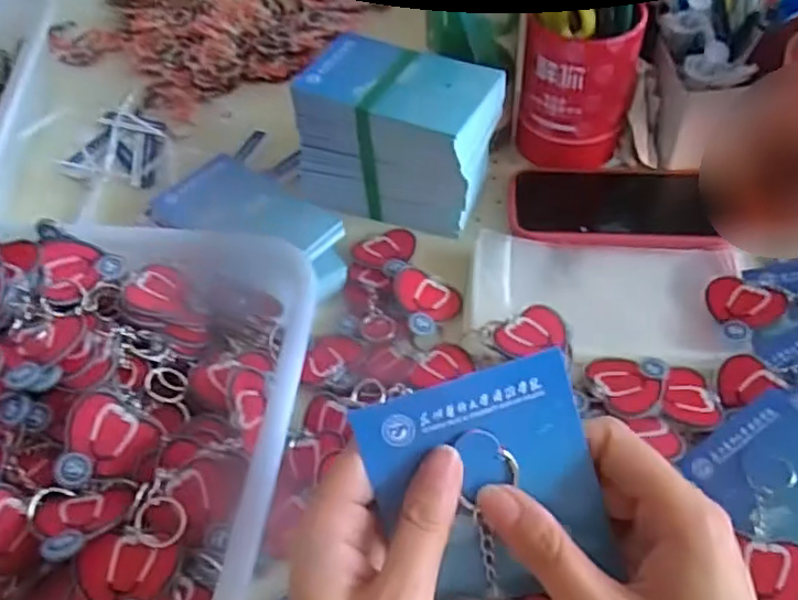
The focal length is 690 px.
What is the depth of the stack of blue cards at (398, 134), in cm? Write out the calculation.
Edges: (290, 83), (494, 133)
Actual size ~ 16.0 cm
Size in the image = sqrt((494 - 290)**2 + (133 - 83)**2) = 210 px
Distance from the camera = focal length * actual size / size in the image = 690 * 16.0 / 210 = 52.6 cm
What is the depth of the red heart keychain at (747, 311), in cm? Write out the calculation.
Edges: (705, 303), (790, 303)
Actual size ~ 5.7 cm
Size in the image = 790 - 705 = 85 px
Distance from the camera = focal length * actual size / size in the image = 690 * 5.7 / 85 = 46.3 cm
